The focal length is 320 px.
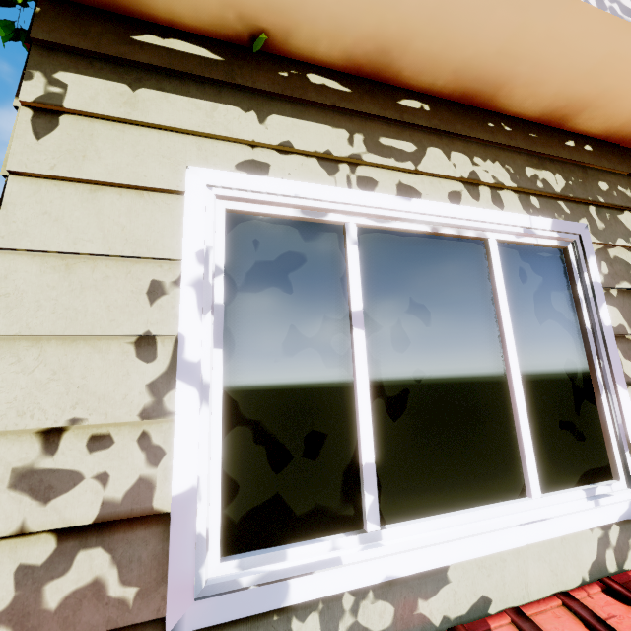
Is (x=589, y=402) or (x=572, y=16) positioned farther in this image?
(x=589, y=402)

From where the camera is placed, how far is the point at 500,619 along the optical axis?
3.49ft

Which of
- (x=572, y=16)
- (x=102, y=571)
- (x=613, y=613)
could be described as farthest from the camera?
(x=572, y=16)

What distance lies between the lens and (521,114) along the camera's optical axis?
1.71 meters

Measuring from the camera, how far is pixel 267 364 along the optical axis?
3.64ft

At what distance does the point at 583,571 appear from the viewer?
1.24m

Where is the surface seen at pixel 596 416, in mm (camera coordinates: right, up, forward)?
(1346, -483, 1509)

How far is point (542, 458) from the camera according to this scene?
1.37m

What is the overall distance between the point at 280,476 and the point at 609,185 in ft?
7.84

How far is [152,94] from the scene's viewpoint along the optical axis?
44.9 inches

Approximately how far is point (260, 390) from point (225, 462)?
9.7 inches

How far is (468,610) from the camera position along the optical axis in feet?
3.52

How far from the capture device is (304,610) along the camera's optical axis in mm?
938

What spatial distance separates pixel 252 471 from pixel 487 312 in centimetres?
120

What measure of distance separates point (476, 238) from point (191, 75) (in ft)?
4.56

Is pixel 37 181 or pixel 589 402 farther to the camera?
pixel 589 402

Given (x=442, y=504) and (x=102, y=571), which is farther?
(x=442, y=504)

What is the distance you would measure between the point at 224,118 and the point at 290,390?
105 centimetres

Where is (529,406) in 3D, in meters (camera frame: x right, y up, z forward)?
(0.95, -0.41, 1.40)

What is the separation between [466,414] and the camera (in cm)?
130

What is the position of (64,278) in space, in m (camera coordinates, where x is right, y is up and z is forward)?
(-0.75, 0.11, 0.94)

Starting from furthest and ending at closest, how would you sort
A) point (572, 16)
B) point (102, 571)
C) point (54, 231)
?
point (572, 16), point (54, 231), point (102, 571)

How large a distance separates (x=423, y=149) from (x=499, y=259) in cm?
63
